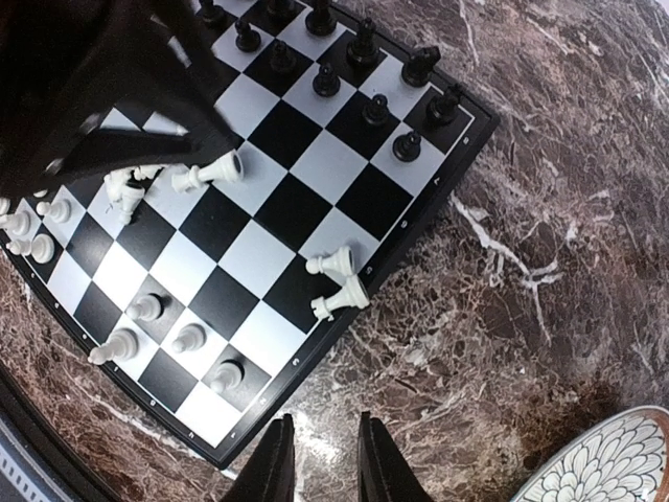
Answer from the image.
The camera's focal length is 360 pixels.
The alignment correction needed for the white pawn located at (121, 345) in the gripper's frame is 0.12 m to the left and 0.04 m down.
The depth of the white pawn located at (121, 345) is 0.18 m.
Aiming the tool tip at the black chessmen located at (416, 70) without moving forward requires 0.05 m to the right and 0.10 m up.
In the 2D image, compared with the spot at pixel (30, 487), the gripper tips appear higher.
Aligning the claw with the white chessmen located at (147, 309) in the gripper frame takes 0.10 m to the left and 0.02 m down.
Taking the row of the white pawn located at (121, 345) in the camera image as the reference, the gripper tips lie below it.
